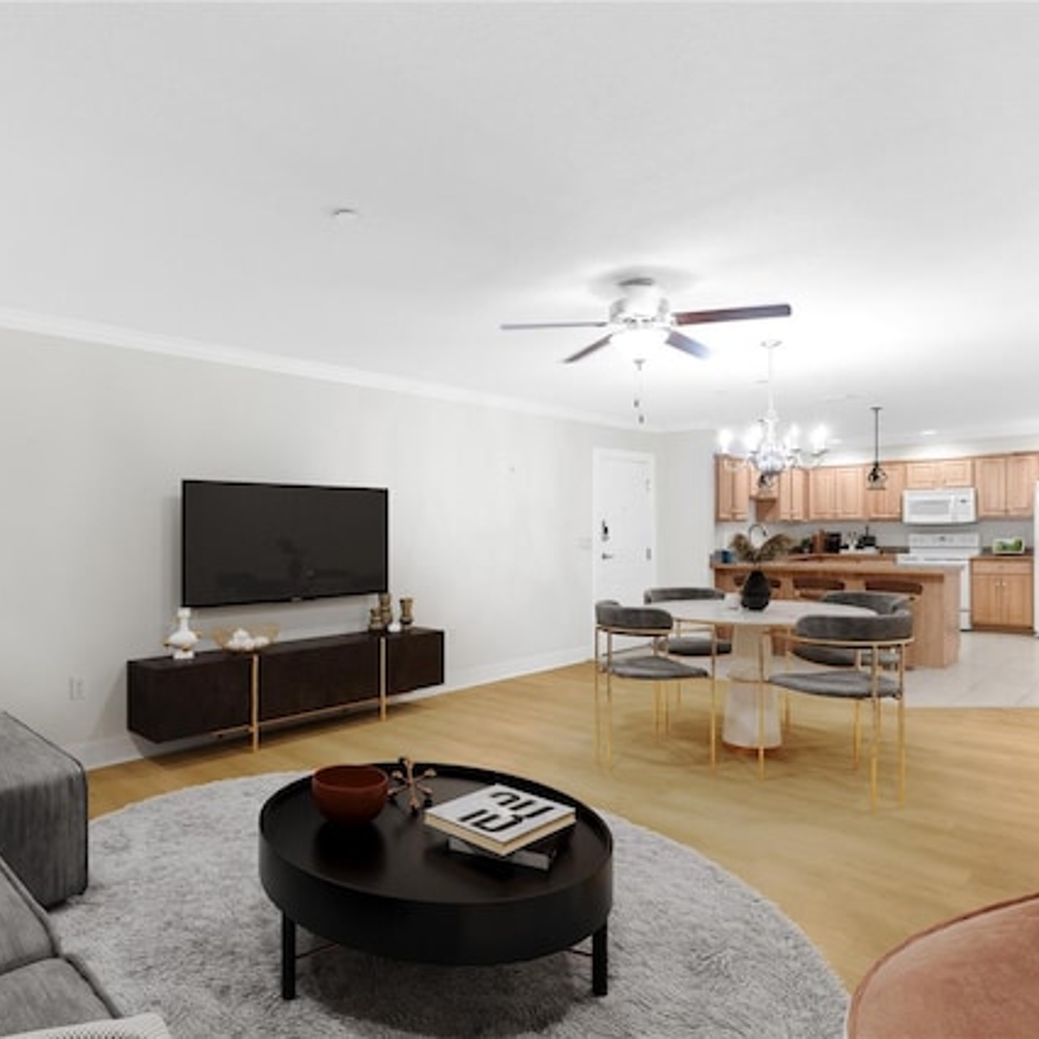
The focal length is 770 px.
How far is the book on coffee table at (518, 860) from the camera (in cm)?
205.1
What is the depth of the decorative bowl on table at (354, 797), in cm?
218.8
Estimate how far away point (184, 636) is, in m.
4.36
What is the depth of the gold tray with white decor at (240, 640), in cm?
454.3
